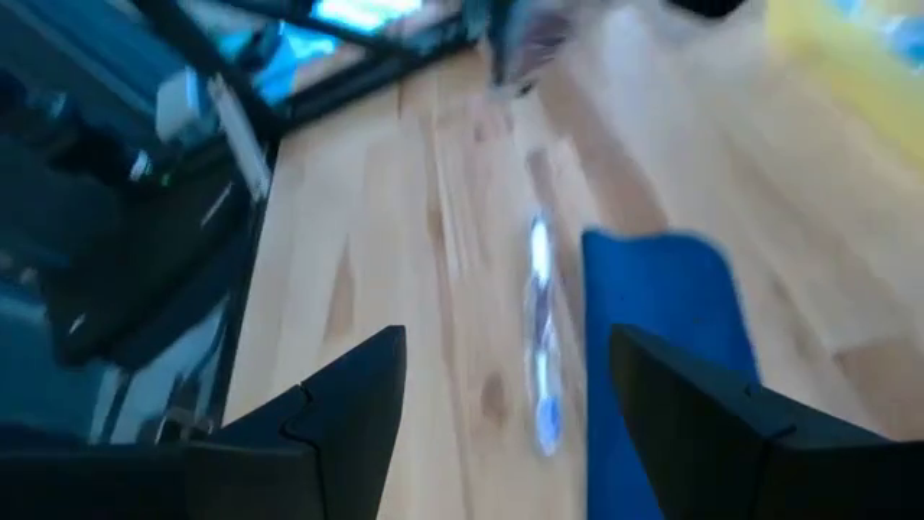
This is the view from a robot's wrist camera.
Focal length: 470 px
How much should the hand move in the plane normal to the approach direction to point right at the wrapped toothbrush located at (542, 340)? 3.9 centimetres right and 11.4 centimetres down
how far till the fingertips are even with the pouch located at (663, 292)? 18.8 centimetres
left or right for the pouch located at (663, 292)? right
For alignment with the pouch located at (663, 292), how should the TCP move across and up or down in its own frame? 11.7 centimetres right and 7.3 centimetres down
